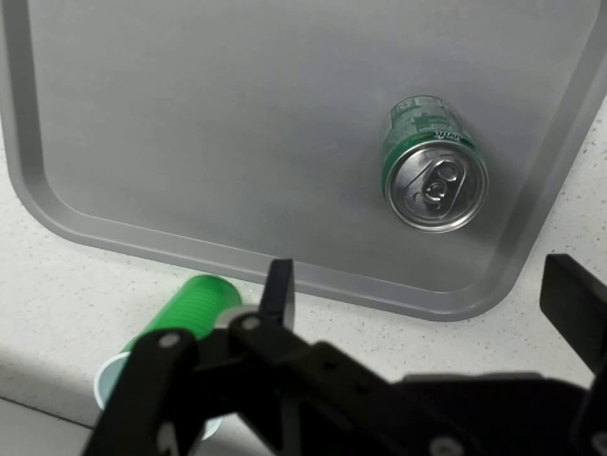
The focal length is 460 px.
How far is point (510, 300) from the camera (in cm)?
39.0
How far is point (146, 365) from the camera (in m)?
0.099
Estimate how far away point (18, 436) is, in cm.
49.4
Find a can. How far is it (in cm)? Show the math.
Position in the image: (435, 171)
Opposite edges: (383, 164), (484, 164)
Size in pixels = 484 - 383 = 101 px
True size: about 5.1 cm
Depth = focal length * true size / size in pixels = 460 * 5.1 / 101 = 23.2 cm
